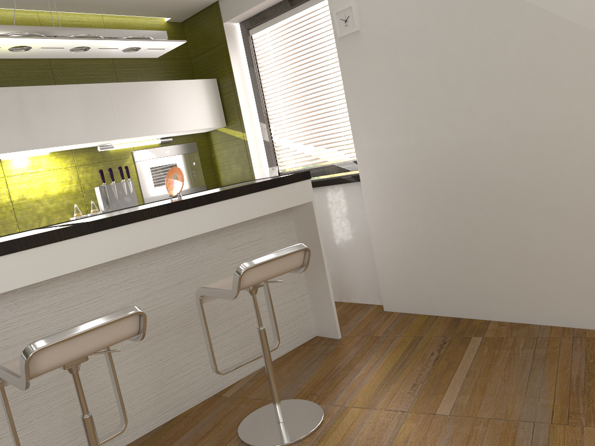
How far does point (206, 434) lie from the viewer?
2.52 metres

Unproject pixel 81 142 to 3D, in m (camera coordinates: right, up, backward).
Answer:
(-1.58, 0.59, -3.76)

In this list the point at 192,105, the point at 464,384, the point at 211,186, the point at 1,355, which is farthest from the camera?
the point at 211,186

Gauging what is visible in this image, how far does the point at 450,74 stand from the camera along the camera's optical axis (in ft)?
9.99

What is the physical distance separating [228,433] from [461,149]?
206cm

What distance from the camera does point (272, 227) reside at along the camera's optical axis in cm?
333

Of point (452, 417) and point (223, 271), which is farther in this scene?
point (223, 271)

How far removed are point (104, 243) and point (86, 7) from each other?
251cm

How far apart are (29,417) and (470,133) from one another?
8.90 ft

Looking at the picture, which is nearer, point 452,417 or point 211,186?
point 452,417

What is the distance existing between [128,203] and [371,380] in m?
2.50

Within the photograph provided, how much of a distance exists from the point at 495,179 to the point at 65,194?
10.2 feet

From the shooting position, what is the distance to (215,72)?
467cm

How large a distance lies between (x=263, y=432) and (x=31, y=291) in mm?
1234

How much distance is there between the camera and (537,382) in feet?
7.84

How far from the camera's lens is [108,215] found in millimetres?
2672

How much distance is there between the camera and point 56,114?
144 inches

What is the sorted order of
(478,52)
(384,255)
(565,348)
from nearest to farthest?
(565,348), (478,52), (384,255)

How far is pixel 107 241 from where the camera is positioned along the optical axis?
2.34m

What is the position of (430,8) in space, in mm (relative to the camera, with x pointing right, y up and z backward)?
(786, 1265, -3036)

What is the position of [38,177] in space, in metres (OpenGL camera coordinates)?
(-1.94, 0.34, -3.86)

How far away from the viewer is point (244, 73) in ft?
15.1

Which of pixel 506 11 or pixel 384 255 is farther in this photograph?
pixel 384 255
